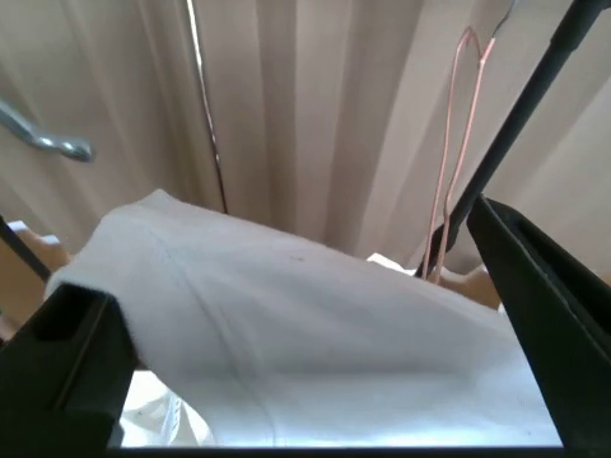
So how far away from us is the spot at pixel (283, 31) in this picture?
Around 70.2 cm

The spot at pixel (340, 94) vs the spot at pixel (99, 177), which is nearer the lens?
The spot at pixel (340, 94)

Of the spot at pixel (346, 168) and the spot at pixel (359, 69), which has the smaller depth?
The spot at pixel (359, 69)

